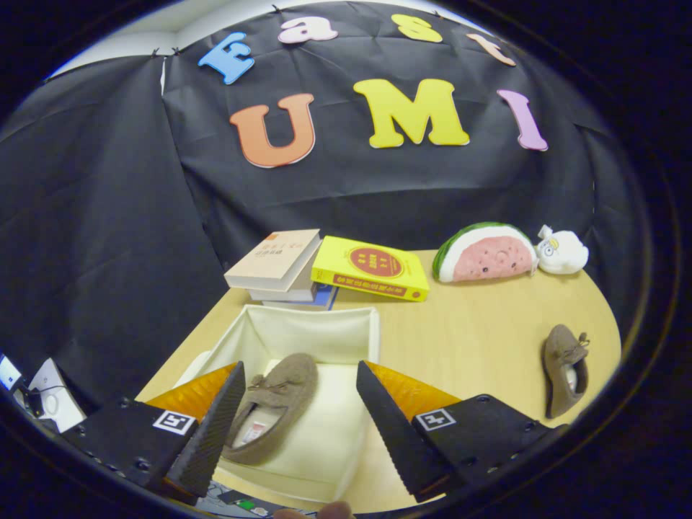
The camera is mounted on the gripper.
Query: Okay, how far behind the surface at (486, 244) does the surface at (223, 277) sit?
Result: 19.1 inches.
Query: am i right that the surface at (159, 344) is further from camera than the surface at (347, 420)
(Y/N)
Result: Y.
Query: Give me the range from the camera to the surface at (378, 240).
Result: 34.1 inches.
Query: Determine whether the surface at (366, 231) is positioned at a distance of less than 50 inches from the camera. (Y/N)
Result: Y.
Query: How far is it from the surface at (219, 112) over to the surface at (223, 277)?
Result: 34.6 inches.
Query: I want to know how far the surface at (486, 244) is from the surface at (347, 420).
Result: 20.7 inches.
